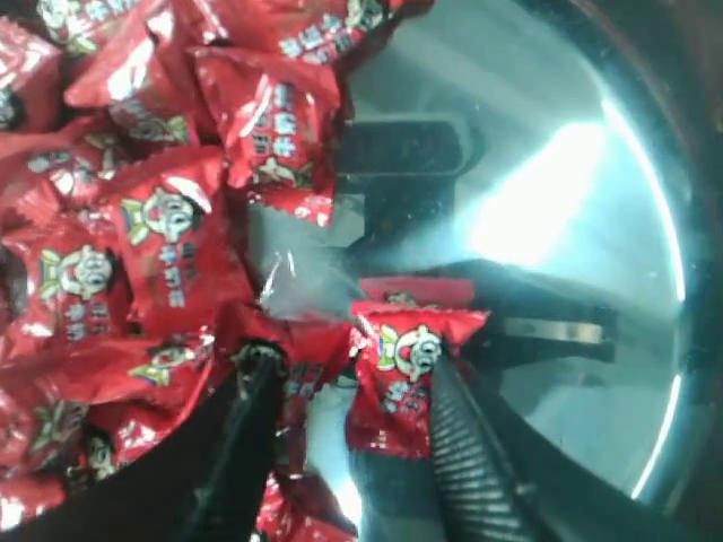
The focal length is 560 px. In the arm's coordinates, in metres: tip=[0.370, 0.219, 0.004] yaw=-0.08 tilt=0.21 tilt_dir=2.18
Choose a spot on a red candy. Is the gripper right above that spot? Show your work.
Red candy: at (28, 59)
Spot straight below the gripper: (357, 394)
Offset right in the image ≈ -0.064 m
Offset up in the image ≈ 0.067 m
Image right, in the arm's axes = (cos(yaw), sin(yaw)) = (cos(-0.08), sin(-0.08)) = (0.997, -0.080)
Image up, in the arm's axes = (-sin(yaw), cos(yaw)) = (0.080, 0.997)
Move = offset right × image right + offset up × image up = -0.064 × (0.997, -0.080) + 0.067 × (0.080, 0.997) = (-0.058, 0.072) m
Target = tip + move = (0.370, 0.219) + (-0.058, 0.072) = (0.312, 0.291) m
Distance to move = √((-0.058)² + 0.072²) = 0.092 m
Lined up (within 0.02 m)? 0.092 ≥ 0.02, so no
